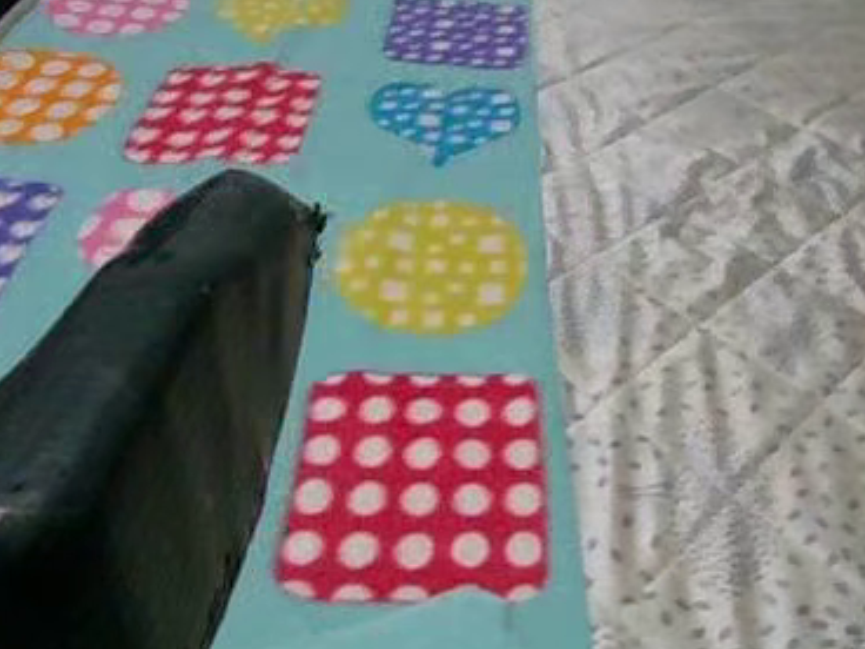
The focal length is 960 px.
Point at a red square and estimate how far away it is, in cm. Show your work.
Location: (419, 492)
Endpoints: (294, 486), (544, 486)
Size in the image = 544 − 294 = 250 px
True size ≈ 13.1 cm
Distance from the camera = focal length × true size ÷ size in the image = 960 × 13.1 ÷ 250 = 50.3 cm
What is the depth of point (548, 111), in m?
0.821
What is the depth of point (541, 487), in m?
0.515
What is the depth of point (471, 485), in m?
0.510
